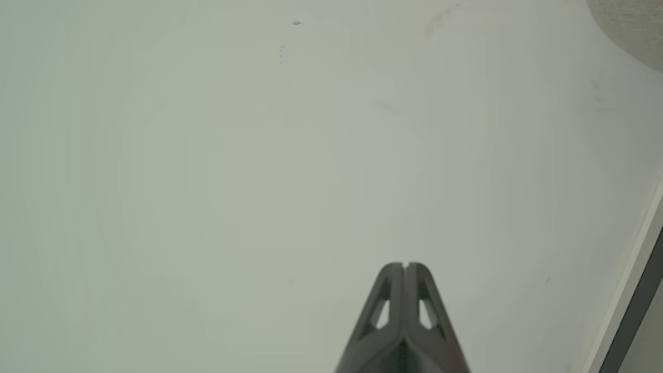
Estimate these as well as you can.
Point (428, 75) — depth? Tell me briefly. The camera's distance to point (428, 75) comes out to 0.517 m.
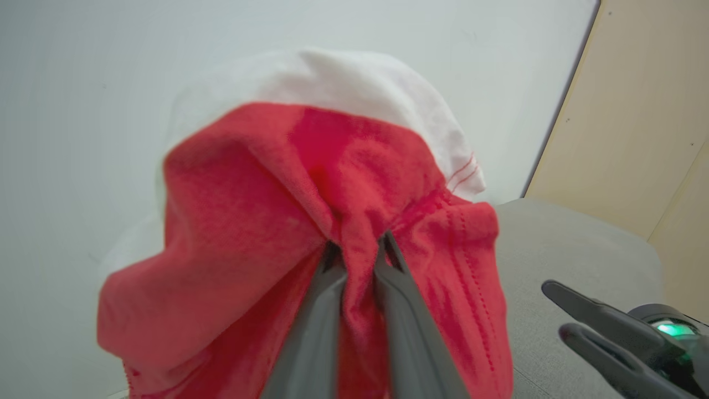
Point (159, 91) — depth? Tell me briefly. The camera's distance to point (159, 91) comes out to 0.356 m.
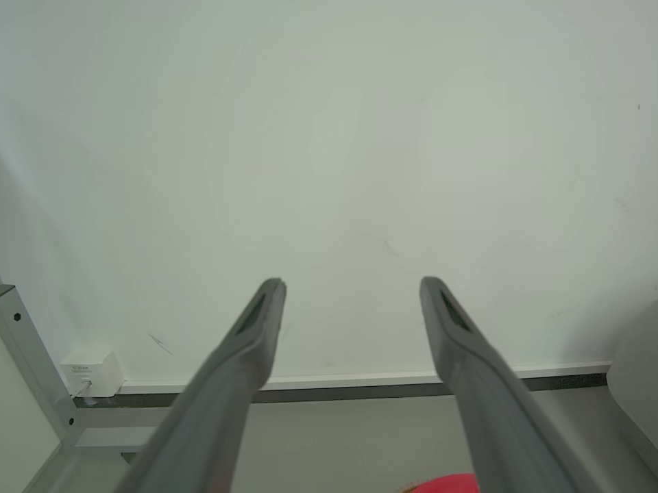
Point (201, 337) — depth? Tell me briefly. The camera's distance to point (201, 337) comes out to 0.682 m.
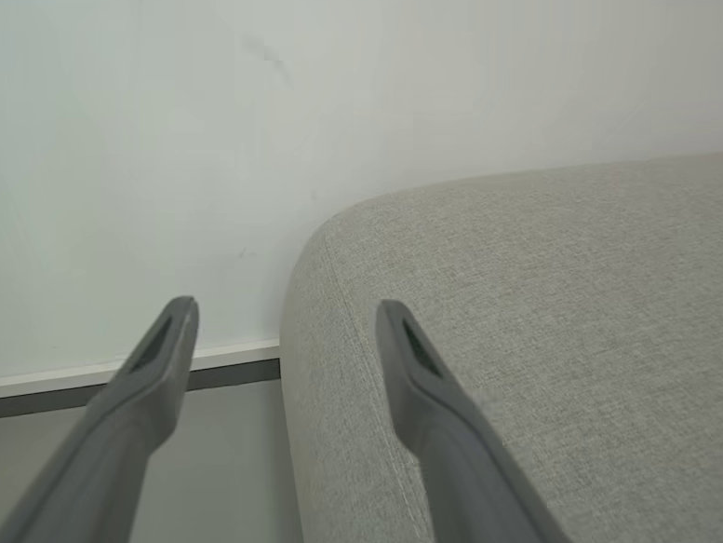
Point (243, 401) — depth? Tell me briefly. The camera's distance to point (243, 401) comes out to 0.598 m.
